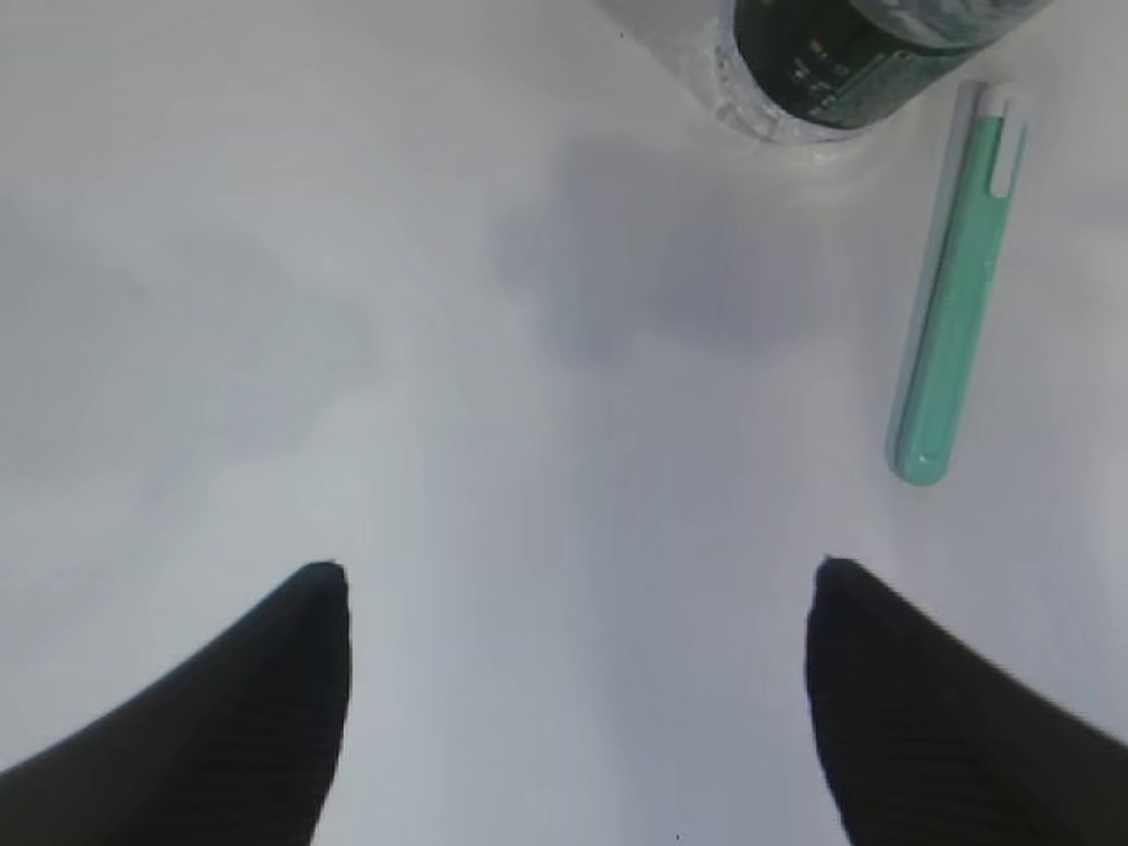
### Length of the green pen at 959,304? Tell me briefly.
I'd say 4.9 inches.

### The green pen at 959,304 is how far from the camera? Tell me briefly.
10.6 inches.

